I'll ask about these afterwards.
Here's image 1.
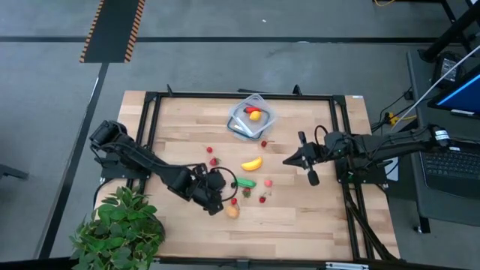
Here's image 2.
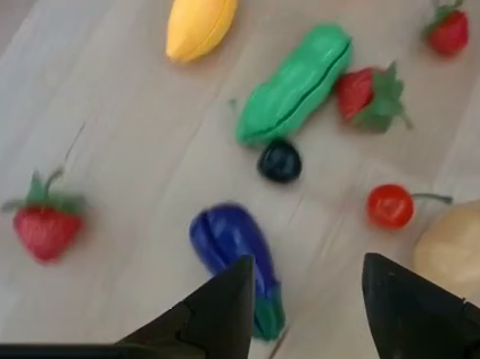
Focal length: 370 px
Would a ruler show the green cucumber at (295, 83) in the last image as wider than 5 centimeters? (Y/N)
N.

